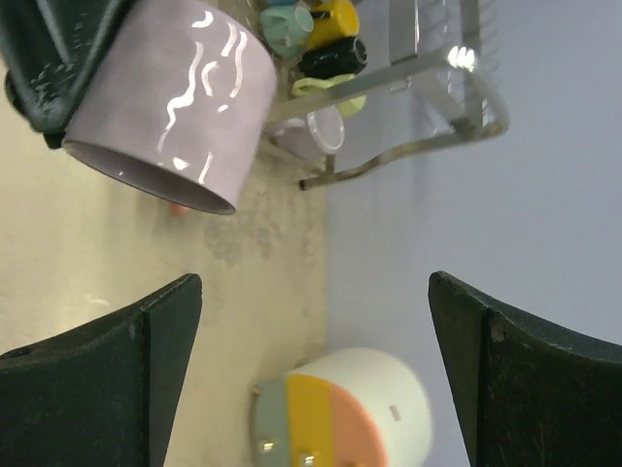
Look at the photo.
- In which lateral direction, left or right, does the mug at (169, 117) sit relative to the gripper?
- Left.
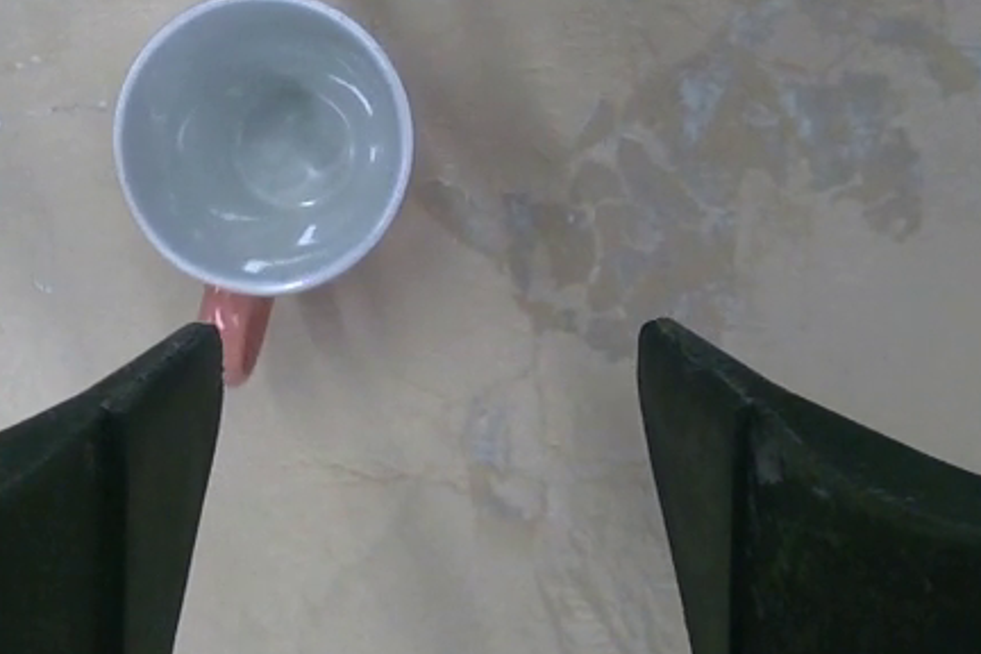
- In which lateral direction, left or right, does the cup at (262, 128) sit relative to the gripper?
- Left.
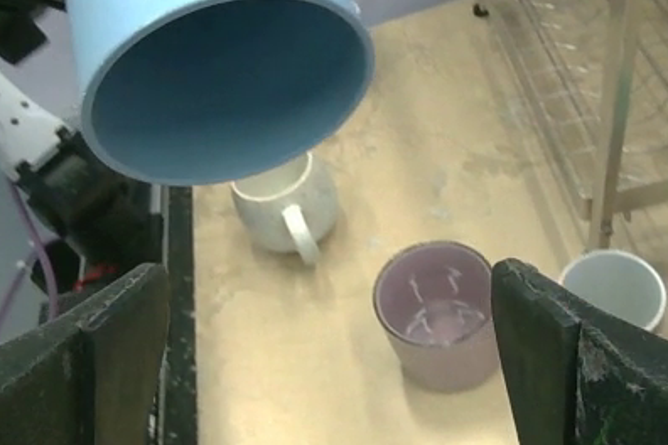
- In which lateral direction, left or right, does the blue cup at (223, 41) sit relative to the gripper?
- Left.
